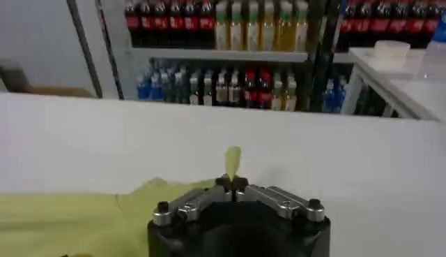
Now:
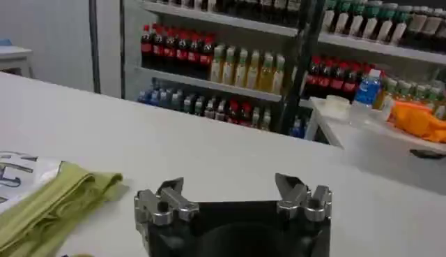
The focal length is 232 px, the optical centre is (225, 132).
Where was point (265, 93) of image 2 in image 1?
[286, 53]
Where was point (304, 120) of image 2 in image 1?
[337, 79]
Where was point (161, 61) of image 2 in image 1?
[154, 37]
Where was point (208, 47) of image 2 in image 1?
[208, 7]
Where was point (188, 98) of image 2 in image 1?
[194, 75]
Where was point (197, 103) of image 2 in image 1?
[206, 80]
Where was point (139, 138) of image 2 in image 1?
[122, 166]
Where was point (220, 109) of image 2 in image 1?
[234, 82]
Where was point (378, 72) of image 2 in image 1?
out of view
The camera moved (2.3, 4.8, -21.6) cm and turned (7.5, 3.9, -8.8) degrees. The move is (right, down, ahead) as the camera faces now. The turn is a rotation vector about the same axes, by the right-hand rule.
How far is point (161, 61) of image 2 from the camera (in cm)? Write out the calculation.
Match in image 1: (154, 37)
Lens distortion: small
With the camera's turn undone = (154, 37) rotated by (-7.5, -3.9, 8.8) degrees = (153, 59)
Disparity in x = 153 - 161 = -8 px, too small to triangulate
Depth: about 137.8 cm
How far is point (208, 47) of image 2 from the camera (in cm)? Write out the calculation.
Match in image 1: (208, 7)
Lens distortion: small
With the camera's turn undone = (208, 7) rotated by (-7.5, -3.9, 8.8) degrees = (210, 41)
Disparity in y = 41 - 47 = -6 px, too small to triangulate
Depth: about 130.5 cm
